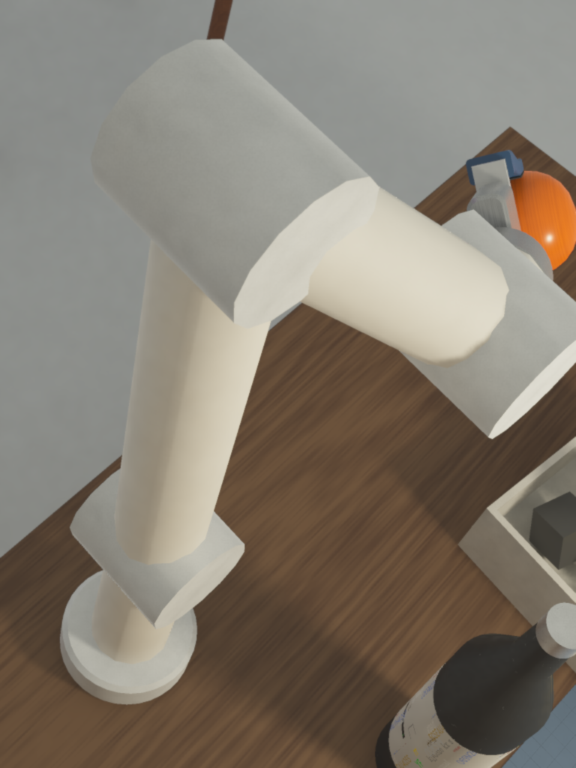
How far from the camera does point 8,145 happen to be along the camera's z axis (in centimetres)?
209.1

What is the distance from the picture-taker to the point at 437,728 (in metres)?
0.875

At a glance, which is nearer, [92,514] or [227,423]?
[227,423]

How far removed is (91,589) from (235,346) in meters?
0.472

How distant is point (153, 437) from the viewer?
2.153 feet

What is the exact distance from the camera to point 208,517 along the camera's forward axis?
766 millimetres

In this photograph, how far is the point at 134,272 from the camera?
6.591 feet

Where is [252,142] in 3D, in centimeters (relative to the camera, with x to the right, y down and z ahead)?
(-1.4, -9.3, 47.4)

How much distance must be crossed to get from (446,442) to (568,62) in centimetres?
158.4

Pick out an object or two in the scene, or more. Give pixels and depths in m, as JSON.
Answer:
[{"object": "bottle", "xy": [482, 699], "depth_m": 0.824}]

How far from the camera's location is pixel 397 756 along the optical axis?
37.48 inches

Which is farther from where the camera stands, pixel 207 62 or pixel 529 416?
pixel 529 416

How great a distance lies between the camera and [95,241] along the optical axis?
2025mm

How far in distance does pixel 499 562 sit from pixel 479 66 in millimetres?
1599

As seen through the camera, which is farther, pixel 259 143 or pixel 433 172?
pixel 433 172

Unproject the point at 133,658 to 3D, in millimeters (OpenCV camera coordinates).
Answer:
(-119, 211, 950)

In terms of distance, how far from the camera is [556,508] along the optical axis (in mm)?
1108

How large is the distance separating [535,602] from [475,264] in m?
0.555
